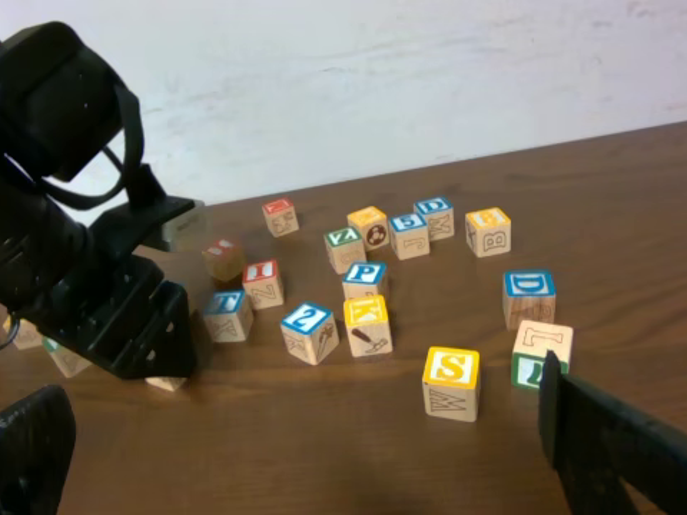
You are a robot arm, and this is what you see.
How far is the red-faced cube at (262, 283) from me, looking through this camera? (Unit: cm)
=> 40.1 cm or so.
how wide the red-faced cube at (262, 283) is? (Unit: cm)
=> That'd be about 3.0 cm.
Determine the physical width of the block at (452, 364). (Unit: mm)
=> Something like 31 mm.
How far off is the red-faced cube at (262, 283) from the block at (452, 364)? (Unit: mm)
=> Somewhere around 181 mm.
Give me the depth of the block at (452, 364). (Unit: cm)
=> Its depth is about 27.3 cm.
